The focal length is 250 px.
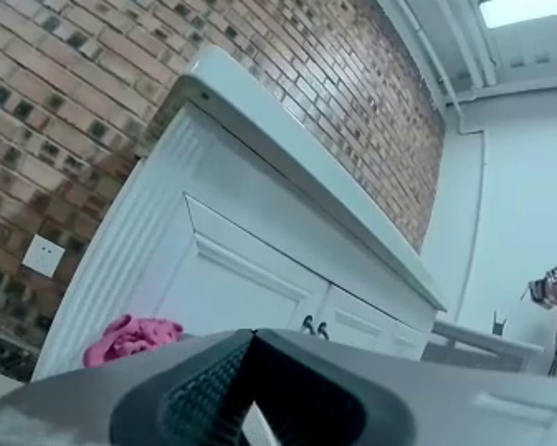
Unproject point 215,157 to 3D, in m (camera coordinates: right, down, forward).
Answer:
(-0.070, -0.074, 0.268)

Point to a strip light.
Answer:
[552,0]

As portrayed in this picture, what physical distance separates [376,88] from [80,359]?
1602 millimetres

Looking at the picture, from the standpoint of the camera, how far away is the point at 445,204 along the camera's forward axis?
1.84m

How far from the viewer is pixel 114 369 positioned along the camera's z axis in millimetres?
65

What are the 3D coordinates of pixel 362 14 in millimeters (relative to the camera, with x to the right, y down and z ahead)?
(545, -1227, 1186)

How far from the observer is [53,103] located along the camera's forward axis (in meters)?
0.44

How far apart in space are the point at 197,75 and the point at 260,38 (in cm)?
80.6

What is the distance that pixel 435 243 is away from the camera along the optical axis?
1775mm

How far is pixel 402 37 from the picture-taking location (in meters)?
1.50

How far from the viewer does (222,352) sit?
8.7 cm

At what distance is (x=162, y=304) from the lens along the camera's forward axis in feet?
0.81

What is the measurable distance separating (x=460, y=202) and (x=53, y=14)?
8.191 ft

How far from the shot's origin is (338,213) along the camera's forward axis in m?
0.39

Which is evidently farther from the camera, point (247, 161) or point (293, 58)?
point (293, 58)

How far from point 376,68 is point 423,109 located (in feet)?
2.39

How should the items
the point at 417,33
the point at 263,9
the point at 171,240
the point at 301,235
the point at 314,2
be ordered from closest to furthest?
the point at 171,240
the point at 301,235
the point at 263,9
the point at 314,2
the point at 417,33

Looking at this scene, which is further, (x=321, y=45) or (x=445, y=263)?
(x=445, y=263)
